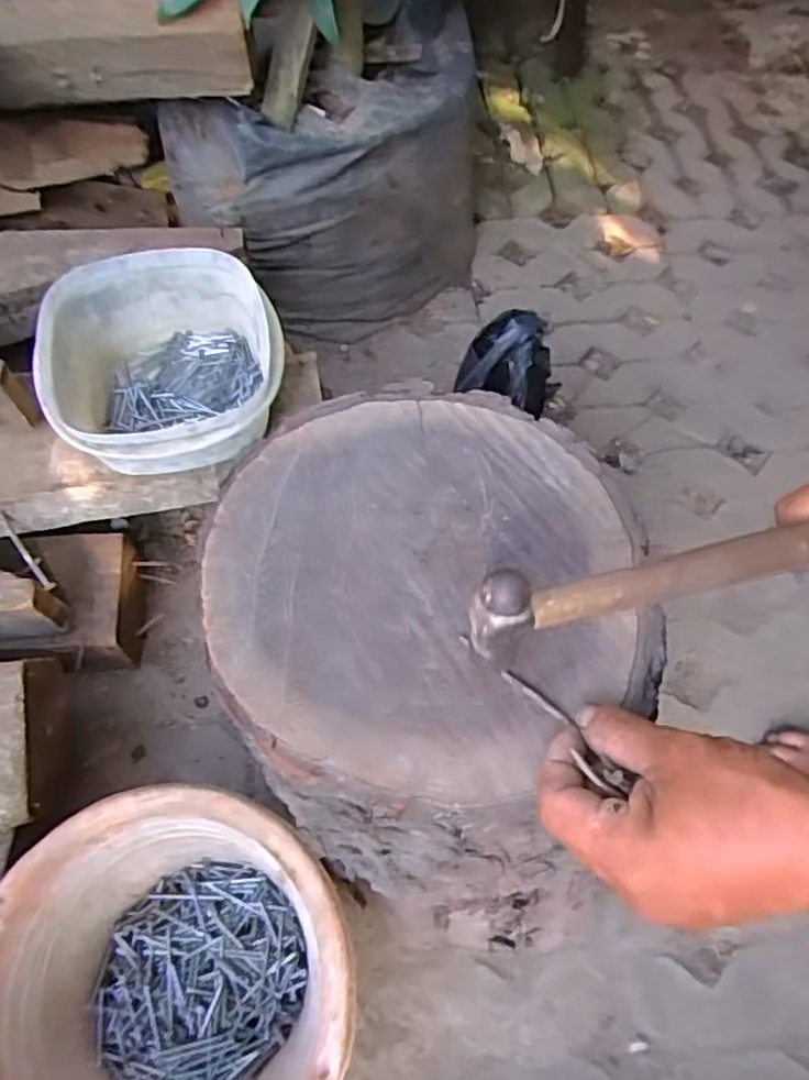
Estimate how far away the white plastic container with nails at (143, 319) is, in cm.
55.2
